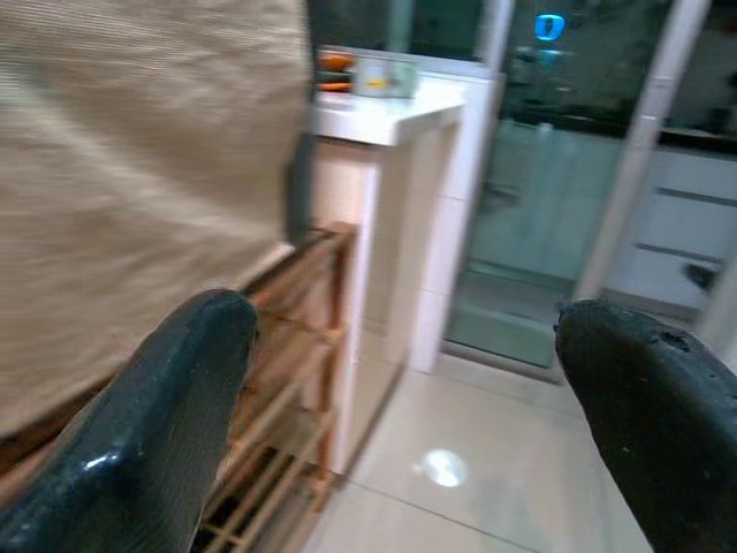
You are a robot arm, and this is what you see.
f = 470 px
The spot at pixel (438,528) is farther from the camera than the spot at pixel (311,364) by 18.7 cm.
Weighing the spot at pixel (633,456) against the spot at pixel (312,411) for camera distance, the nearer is the spot at pixel (633,456).
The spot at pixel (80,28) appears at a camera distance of 25.3 cm.
